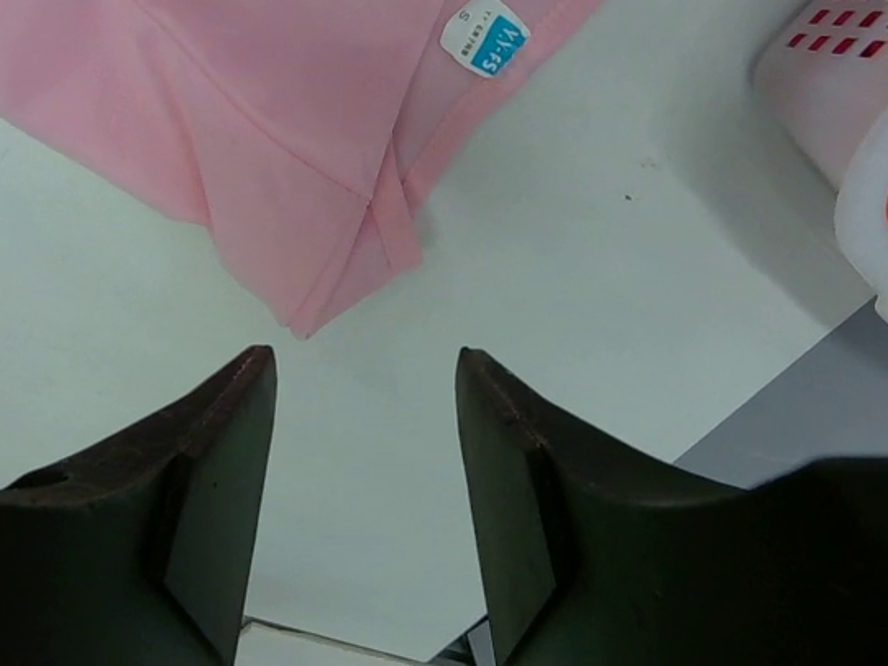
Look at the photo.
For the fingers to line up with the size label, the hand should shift 4.3 centimeters to the right.
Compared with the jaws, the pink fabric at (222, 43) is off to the left.
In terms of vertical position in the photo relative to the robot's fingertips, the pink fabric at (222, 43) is further up.
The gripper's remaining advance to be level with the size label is 13.7 centimeters.
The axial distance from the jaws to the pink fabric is 11.9 centimeters.
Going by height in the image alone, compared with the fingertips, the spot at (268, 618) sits lower.
